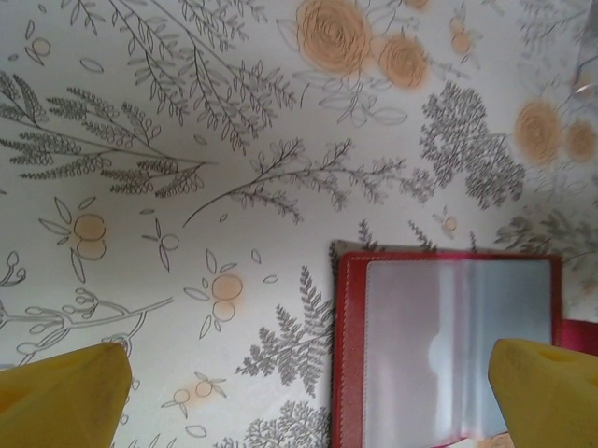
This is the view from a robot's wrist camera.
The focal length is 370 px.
Input: From where the camera stands, is the point at (501, 316) or the point at (27, 325) closer? Tell me briefly.
Output: The point at (27, 325) is nearer.
Input: Work out how far the point at (527, 284) is from the camera's viewpoint. Tell me briefly.
Output: It's about 0.213 m away.
Input: Give the range difference of the point at (414, 198) relative to the point at (138, 241). Tell me briefly.
Output: About 0.049 m further away.
Input: What depth would a depth sensor at the camera report for the point at (374, 171)? Tell me briefly.
Output: Roughly 0.183 m from the viewpoint.
Input: If I drew a straight line from the point at (374, 171) to the point at (527, 284), how long would it be? Tell me briefly.
Output: Best guess: 0.119 m.
Input: what is distance of the point at (274, 419) to the camera
Tell me briefly.
Output: 0.164 m or so.
